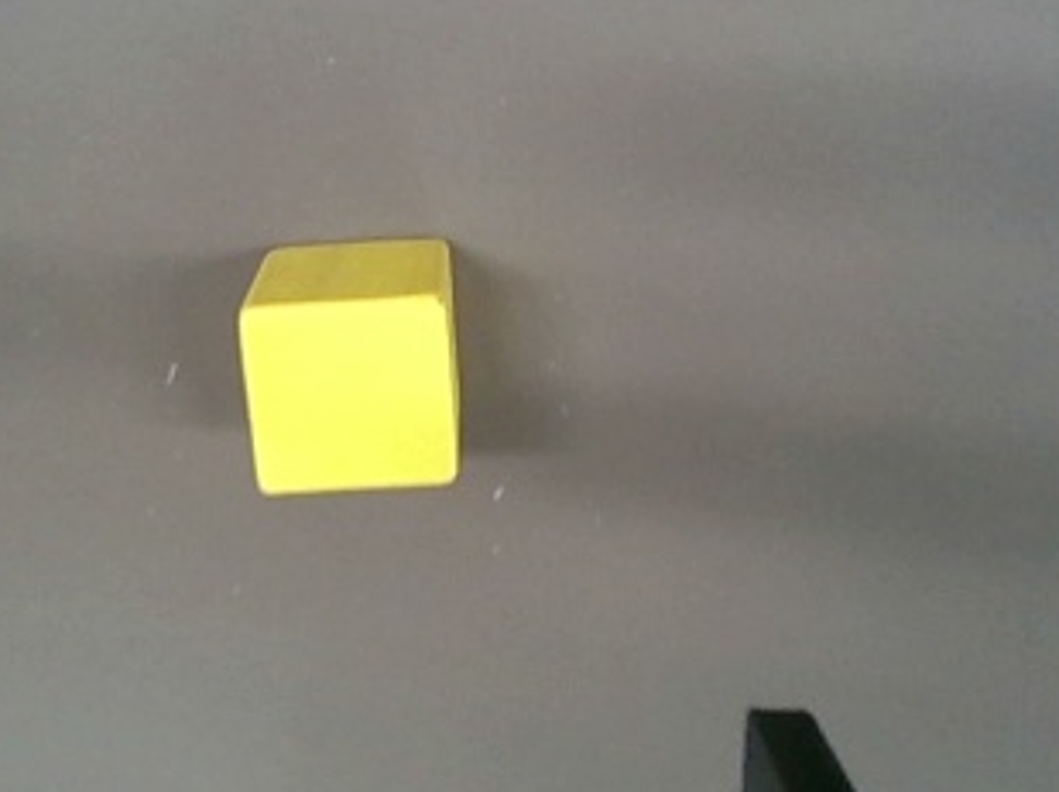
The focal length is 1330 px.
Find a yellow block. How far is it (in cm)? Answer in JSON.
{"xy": [344, 320], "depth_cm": 31.4}
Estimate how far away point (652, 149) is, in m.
0.348
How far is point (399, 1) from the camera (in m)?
0.339
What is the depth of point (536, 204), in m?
0.354
